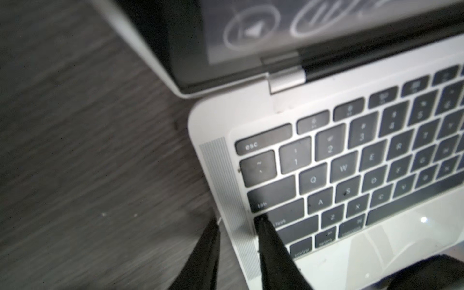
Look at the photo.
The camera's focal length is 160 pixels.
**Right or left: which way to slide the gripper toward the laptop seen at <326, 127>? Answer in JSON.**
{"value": "right"}

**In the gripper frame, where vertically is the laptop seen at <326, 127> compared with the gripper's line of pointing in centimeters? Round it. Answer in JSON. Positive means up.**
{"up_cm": 6}

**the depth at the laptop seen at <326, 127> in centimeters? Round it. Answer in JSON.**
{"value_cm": 7}

